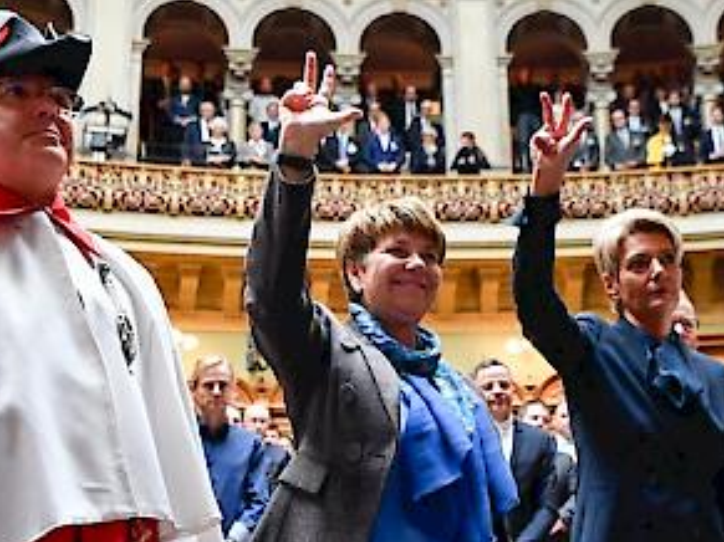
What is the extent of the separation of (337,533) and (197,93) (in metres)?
14.3

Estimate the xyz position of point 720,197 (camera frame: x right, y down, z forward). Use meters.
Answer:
(4.23, -0.87, 13.13)

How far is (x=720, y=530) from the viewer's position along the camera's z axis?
2437 mm

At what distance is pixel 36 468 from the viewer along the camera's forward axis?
1.61 meters

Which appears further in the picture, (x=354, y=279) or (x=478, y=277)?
(x=478, y=277)

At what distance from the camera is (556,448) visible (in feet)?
17.3

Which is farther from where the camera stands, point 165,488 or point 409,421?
point 409,421

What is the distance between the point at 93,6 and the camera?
1419cm

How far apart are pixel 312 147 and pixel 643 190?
1180 cm

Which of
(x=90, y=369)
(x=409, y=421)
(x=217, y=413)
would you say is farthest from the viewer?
(x=217, y=413)

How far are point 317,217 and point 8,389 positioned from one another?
1130 cm

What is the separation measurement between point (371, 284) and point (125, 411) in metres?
0.76

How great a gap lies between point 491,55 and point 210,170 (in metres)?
4.22

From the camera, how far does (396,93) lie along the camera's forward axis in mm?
16776

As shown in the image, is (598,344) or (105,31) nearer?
(598,344)

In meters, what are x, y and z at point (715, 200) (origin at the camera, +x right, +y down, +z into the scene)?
(4.17, -0.84, 13.13)

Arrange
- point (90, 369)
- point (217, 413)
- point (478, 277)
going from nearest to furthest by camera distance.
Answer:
1. point (90, 369)
2. point (217, 413)
3. point (478, 277)

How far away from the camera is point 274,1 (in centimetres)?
1504

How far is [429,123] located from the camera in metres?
14.5

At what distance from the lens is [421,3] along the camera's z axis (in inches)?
597

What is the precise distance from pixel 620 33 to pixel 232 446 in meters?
12.5

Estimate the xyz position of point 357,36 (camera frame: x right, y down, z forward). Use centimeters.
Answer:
(-6, -317, 1510)

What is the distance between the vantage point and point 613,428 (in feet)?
8.05
